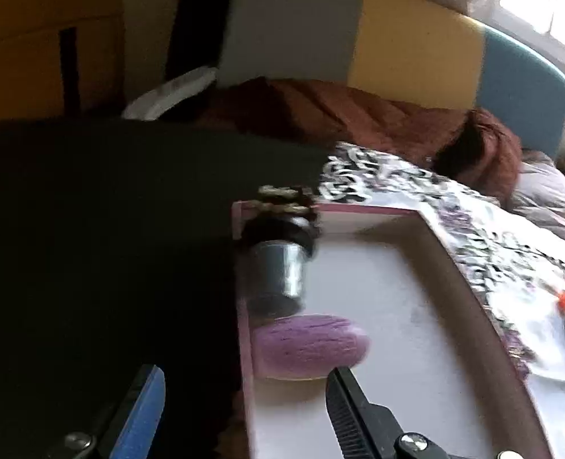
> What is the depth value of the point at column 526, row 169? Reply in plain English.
Depth: 75.0 centimeters.
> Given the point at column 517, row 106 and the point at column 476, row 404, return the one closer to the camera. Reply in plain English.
The point at column 476, row 404 is the nearer one.
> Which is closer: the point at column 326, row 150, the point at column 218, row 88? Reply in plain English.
The point at column 326, row 150 is closest.
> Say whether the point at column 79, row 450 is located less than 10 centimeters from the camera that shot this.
yes
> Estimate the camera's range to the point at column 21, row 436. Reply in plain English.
About 13.0 centimeters from the camera.
